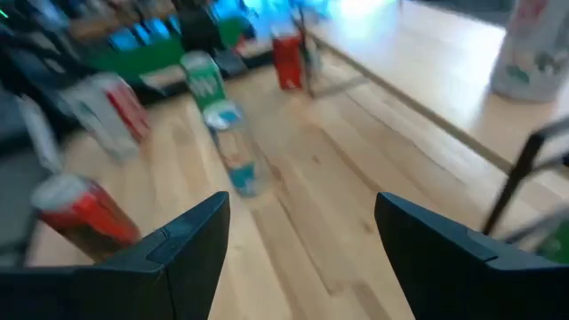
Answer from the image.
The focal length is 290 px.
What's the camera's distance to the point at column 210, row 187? roughly 0.452 metres
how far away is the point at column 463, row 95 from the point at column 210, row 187 roughly 0.355 metres
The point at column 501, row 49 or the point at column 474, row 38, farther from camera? the point at column 474, row 38
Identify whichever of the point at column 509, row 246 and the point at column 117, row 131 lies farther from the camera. the point at column 117, row 131
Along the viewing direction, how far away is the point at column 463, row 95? roughly 0.289 metres
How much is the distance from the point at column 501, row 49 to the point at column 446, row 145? roughly 0.195 metres
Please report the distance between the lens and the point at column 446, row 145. roughly 0.445 metres
